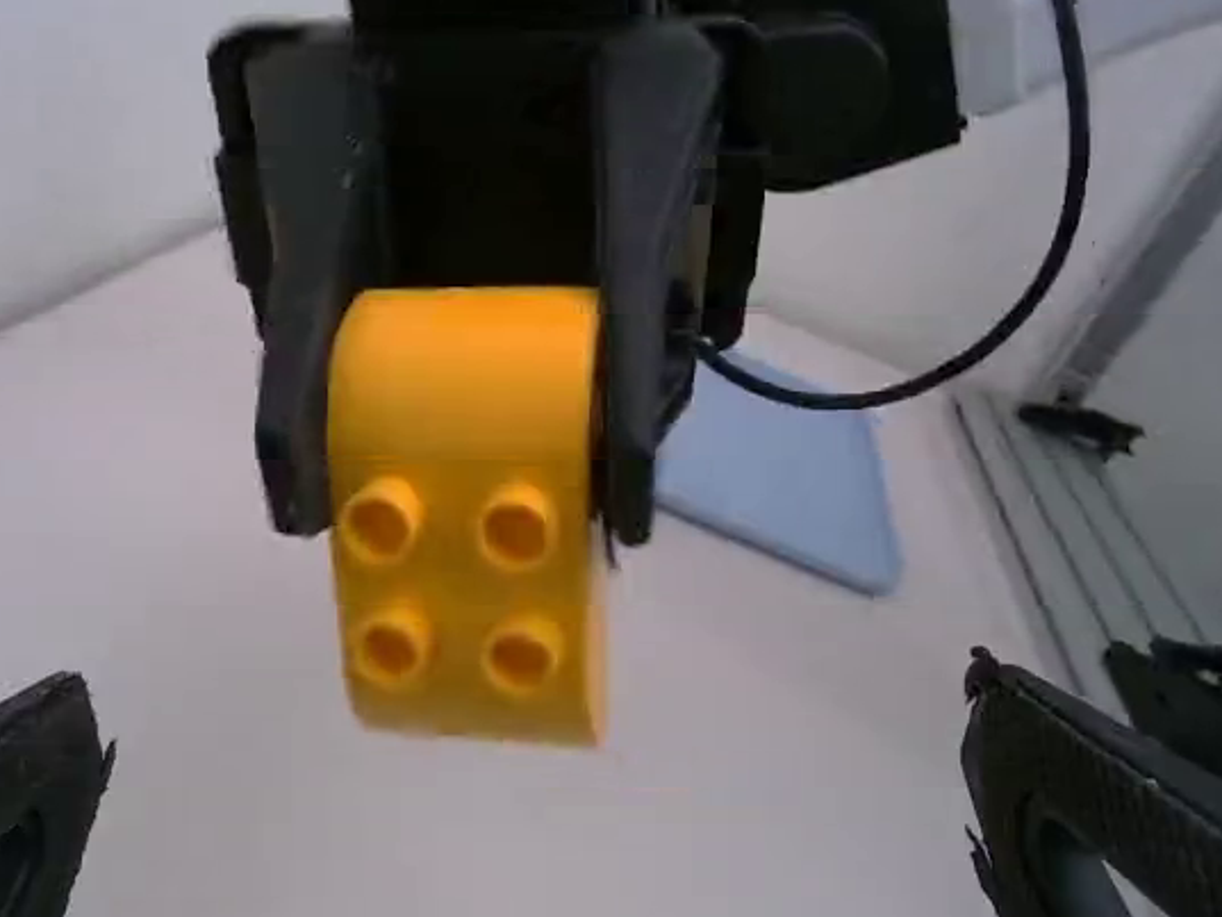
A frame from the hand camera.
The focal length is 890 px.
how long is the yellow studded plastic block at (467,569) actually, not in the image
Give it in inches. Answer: 2.1 inches
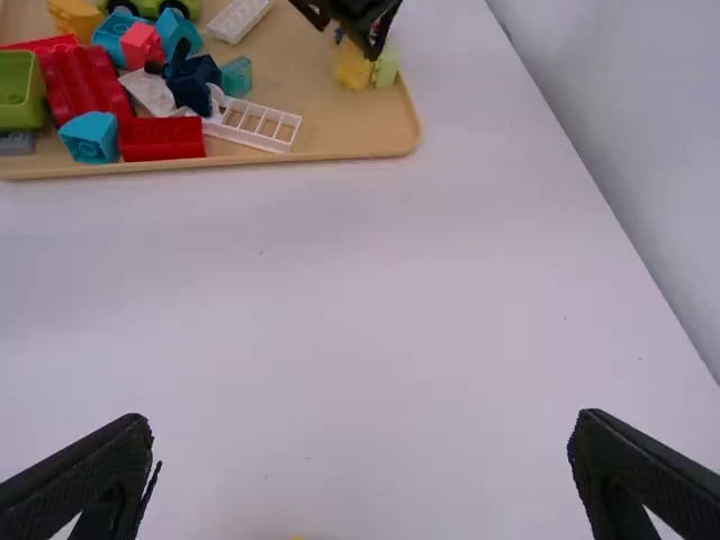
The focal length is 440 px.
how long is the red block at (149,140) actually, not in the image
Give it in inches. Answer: 2.5 inches
